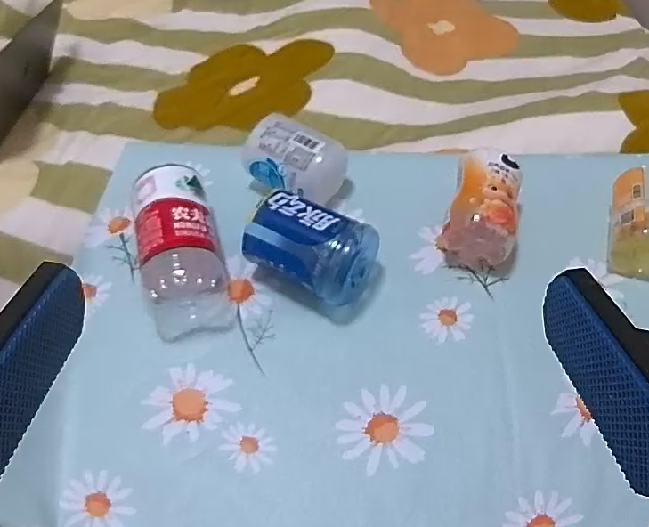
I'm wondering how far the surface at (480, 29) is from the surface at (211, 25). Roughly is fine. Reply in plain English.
A straight line from the surface at (211, 25) to the surface at (480, 29) would be 538 millimetres long.
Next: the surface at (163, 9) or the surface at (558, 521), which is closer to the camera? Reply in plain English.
Between the surface at (163, 9) and the surface at (558, 521), the one more in the foreground is the surface at (558, 521).
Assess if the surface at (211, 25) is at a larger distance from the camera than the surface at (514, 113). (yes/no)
yes
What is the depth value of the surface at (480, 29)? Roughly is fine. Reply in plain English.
Seen from the camera, the surface at (480, 29) lies at a depth of 964 millimetres.
